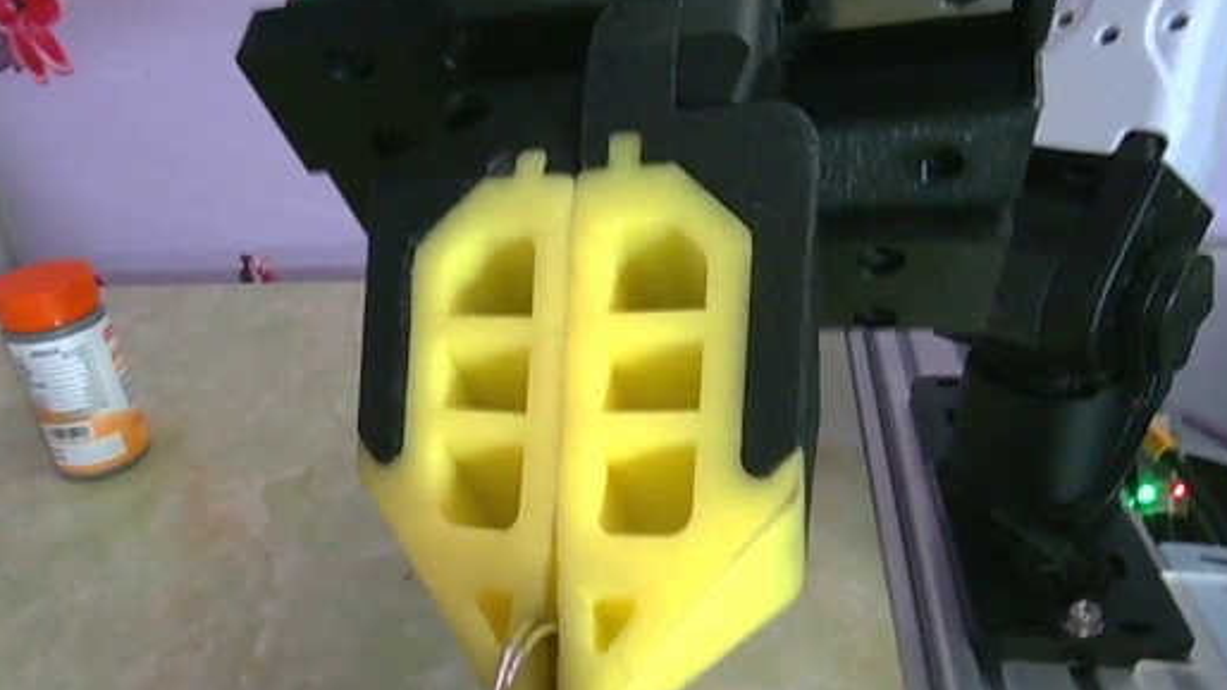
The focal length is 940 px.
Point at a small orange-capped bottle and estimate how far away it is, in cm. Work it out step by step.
Location: (60, 340)
Edges: (33, 266), (106, 473)
Span in pixels = sqrt((106 - 33)^2 + (473 - 266)^2) = 219 px
Actual span ≈ 11.4 cm
Distance from the camera = focal length * actual span / span in pixels = 940 * 11.4 / 219 = 48.9 cm
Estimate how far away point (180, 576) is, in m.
0.430
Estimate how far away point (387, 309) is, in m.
0.113
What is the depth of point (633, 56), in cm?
10.7
